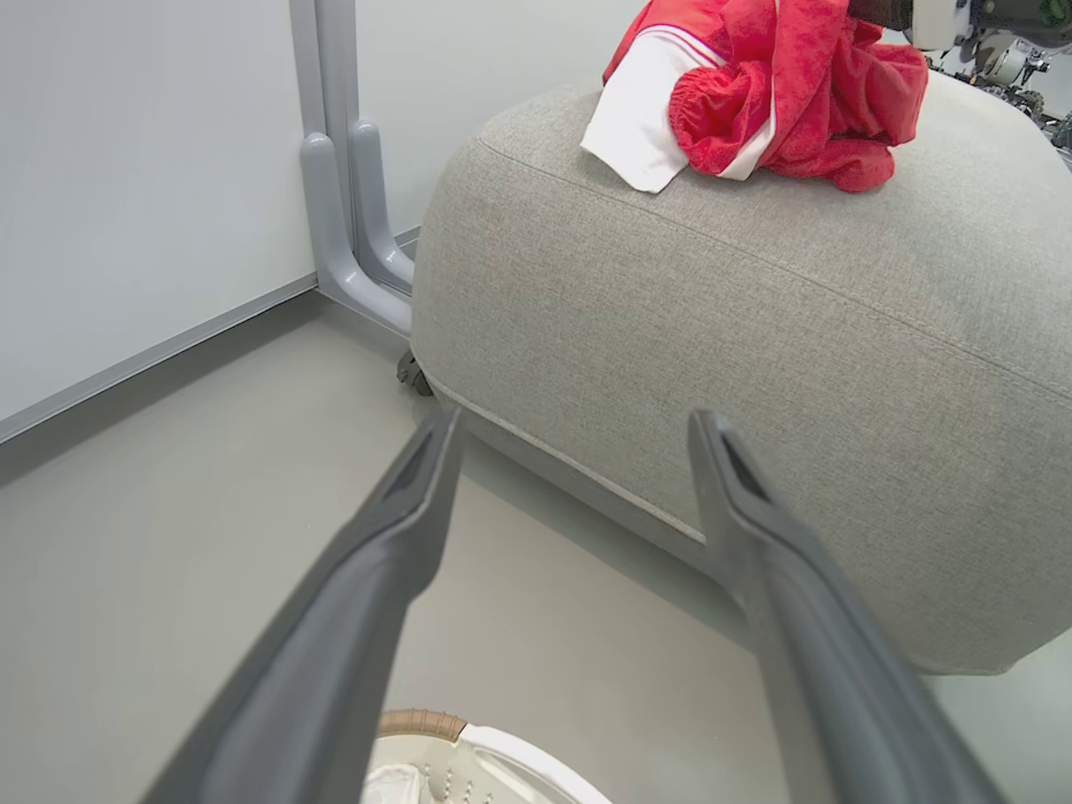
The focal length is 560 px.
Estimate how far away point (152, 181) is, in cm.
46.7
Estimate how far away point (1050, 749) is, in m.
0.487
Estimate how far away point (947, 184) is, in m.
0.420
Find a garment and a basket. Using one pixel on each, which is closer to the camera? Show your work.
Garment: pixel (756, 84), depth ≈ 34.6 cm
Basket: pixel (520, 791), depth ≈ 28.1 cm
Compare the depths: 28.1 < 34.6
Answer: basket
